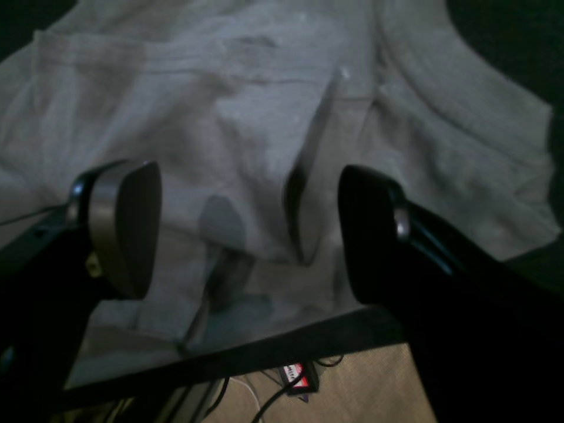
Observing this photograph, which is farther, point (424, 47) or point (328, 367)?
point (328, 367)

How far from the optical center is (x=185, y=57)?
146mm

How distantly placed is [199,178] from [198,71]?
0.161ft

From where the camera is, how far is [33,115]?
0.167 meters

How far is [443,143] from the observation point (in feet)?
0.510

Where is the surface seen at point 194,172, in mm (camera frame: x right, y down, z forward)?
(-43, -19, 154)

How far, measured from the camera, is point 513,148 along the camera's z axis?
0.162 m

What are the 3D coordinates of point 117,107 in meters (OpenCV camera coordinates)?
(-0.084, -0.053, 0.156)

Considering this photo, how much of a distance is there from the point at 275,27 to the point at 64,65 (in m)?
0.121

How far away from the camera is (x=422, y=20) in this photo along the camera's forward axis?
164mm

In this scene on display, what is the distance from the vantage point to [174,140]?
0.497ft

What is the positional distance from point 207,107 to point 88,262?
0.098 metres

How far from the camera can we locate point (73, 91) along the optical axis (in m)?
0.168

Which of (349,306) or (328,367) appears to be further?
(328,367)

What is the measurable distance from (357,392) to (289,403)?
20.3cm

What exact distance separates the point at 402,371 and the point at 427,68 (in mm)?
957

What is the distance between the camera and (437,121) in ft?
0.523

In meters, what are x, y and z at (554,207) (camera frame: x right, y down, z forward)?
(0.131, -0.002, 0.171)

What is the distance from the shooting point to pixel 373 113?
0.532 ft

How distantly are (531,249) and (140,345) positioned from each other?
0.718 feet
